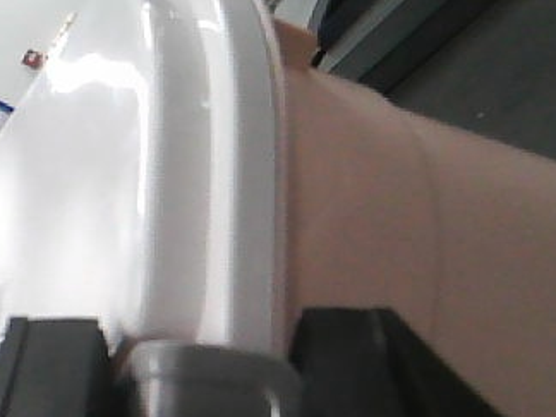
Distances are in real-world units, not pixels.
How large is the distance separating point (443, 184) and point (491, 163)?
0.019 metres

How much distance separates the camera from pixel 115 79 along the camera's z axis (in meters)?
0.148

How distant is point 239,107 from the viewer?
12.7 cm

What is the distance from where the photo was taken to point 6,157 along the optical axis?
223 millimetres

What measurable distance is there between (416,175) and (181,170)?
5.2 centimetres

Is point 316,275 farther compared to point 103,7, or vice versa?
point 103,7

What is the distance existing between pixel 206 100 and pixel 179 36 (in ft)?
0.052

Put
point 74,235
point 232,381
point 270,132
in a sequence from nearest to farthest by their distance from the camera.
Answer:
point 232,381 < point 270,132 < point 74,235

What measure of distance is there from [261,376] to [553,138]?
633 mm

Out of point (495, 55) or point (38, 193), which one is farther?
point (495, 55)

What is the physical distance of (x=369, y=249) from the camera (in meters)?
0.139

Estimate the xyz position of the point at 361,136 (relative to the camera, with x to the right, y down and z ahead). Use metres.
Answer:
(0.014, -0.013, 0.150)

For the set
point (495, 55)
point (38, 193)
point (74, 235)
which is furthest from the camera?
point (495, 55)

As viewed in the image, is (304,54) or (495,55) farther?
(495,55)

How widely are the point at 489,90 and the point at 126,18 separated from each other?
72.9cm

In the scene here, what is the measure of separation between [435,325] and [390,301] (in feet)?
0.046

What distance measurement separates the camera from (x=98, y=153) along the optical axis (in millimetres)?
147

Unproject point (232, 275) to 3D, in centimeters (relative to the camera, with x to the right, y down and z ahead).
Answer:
(-0.6, 0.9, 11.4)

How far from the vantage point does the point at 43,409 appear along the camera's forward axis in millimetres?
91

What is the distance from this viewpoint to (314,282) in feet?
0.418

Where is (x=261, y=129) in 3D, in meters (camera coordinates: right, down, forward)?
(-0.002, -0.012, 0.126)

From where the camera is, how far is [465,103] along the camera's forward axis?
87.5 centimetres

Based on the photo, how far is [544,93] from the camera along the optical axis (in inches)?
28.97
